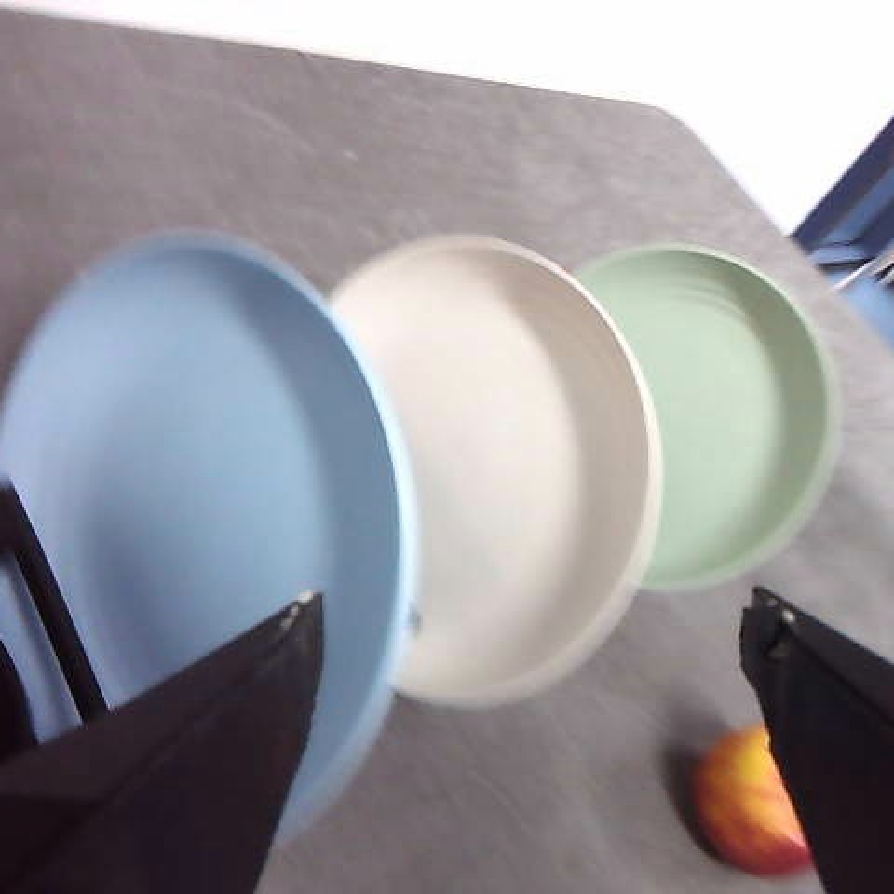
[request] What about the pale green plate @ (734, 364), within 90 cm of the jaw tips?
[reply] yep
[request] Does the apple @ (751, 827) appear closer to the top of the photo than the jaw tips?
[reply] nope
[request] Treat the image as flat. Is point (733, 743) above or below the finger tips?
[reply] below
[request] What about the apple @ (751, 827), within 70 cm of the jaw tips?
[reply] yep
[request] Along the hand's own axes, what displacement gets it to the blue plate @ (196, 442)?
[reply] 12.3 cm left, then 3.4 cm down, then 17.4 cm forward
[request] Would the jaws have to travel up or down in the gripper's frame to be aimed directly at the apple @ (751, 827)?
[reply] down
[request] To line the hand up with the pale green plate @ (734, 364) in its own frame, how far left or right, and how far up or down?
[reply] 11.6 cm right, then 5.5 cm down
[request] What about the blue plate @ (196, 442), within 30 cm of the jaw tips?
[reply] yep
